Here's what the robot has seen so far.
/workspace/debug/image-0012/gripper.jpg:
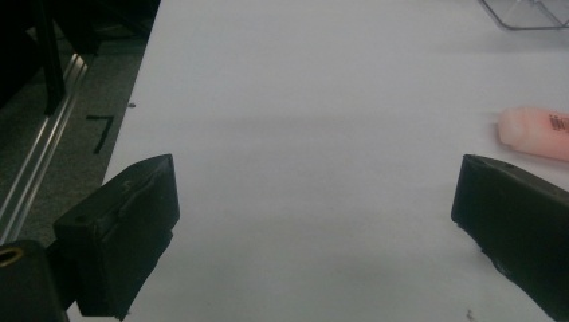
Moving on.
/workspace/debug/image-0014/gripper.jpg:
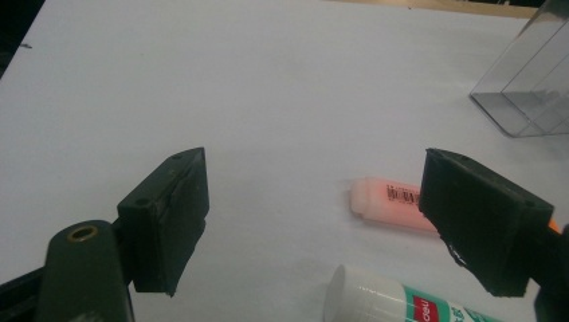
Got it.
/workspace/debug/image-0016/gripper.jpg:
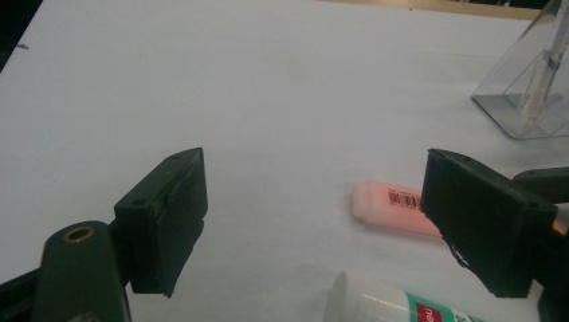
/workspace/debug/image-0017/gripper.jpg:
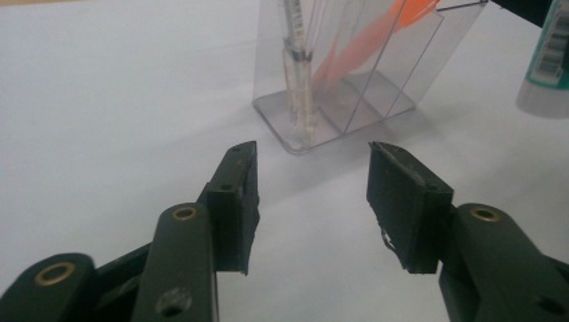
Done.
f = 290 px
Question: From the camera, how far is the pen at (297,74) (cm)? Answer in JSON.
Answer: {"value_cm": 16.8}

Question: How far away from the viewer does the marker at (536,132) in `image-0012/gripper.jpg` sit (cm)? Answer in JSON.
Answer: {"value_cm": 14.1}

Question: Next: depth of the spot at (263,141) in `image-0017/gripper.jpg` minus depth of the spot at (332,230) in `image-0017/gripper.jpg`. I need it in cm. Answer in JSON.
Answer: {"value_cm": 3.3}

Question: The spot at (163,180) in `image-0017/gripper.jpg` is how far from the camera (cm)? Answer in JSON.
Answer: {"value_cm": 16.5}

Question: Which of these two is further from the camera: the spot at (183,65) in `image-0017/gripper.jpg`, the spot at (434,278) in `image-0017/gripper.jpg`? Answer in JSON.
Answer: {"value": "spot at (183,65) in `image-0017/gripper.jpg`"}

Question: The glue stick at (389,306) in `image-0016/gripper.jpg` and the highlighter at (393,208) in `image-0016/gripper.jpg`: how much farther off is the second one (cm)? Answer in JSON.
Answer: {"value_cm": 4.4}

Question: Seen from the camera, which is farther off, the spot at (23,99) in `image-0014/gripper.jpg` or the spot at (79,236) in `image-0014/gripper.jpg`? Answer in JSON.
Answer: {"value": "spot at (23,99) in `image-0014/gripper.jpg`"}

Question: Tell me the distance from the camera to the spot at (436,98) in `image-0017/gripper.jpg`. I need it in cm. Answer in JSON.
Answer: {"value_cm": 25.6}

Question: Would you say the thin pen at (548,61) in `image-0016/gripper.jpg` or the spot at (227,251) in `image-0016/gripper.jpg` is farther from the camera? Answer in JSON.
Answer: {"value": "thin pen at (548,61) in `image-0016/gripper.jpg`"}

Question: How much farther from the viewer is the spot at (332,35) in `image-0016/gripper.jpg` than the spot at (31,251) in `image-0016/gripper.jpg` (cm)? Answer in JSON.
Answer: {"value_cm": 17.5}

